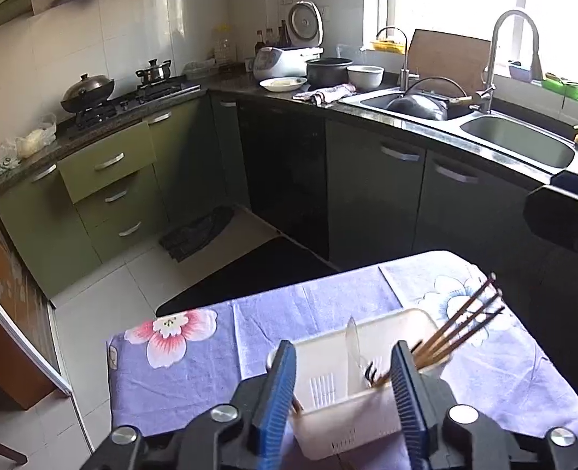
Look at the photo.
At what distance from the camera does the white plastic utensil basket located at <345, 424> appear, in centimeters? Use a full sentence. The white plastic utensil basket located at <345, 424> appears at a camera distance of 25 centimeters.
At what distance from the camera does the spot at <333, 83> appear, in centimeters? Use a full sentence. The spot at <333, 83> appears at a camera distance of 128 centimeters.
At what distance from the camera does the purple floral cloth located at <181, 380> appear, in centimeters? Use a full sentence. The purple floral cloth located at <181, 380> appears at a camera distance of 41 centimeters.
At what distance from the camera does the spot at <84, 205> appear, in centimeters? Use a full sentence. The spot at <84, 205> appears at a camera distance of 147 centimeters.
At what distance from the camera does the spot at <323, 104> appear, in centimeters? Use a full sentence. The spot at <323, 104> appears at a camera distance of 109 centimeters.
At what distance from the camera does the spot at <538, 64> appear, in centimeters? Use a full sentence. The spot at <538, 64> appears at a camera distance of 69 centimeters.
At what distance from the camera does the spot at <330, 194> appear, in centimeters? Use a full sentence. The range from the camera to the spot at <330, 194> is 128 centimeters.
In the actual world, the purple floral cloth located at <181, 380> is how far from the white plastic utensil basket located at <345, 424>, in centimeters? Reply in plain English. Straight-line distance, the purple floral cloth located at <181, 380> to the white plastic utensil basket located at <345, 424>: 26 centimeters.
